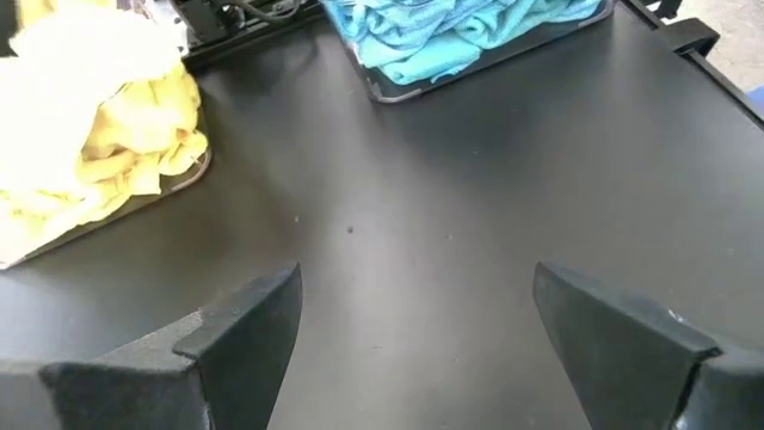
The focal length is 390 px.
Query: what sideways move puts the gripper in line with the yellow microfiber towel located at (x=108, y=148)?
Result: 224 millimetres left, approximately.
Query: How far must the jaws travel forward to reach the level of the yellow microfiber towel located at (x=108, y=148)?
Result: 198 millimetres from the fingertips.
